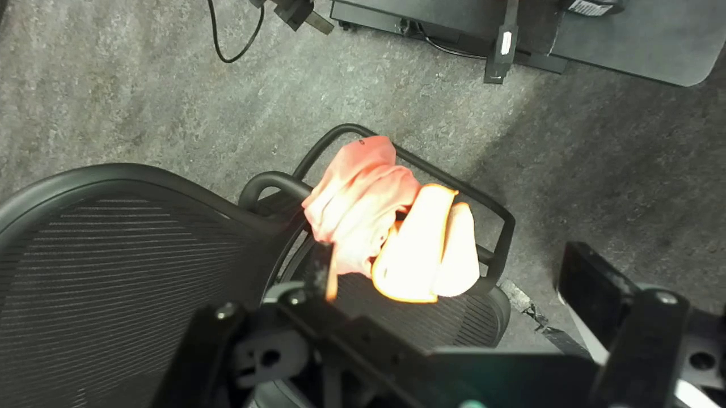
<question>Depth order question: does the spot at pixel 88,65 come after the spot at pixel 122,210 going away from the camera?</question>
<answer>yes</answer>
<question>In terms of distance from the camera, by what margin does the spot at pixel 258,285 exceed the spot at pixel 708,31? Report lengths in centimeters. No need to be exact.</question>
<answer>roughly 42 centimeters</answer>
<question>Estimate the true distance between the coral shirt located at 363,198 and the spot at pixel 303,72. Report lengths in centimeters. No need to be exact.</question>
<answer>roughly 81 centimeters</answer>
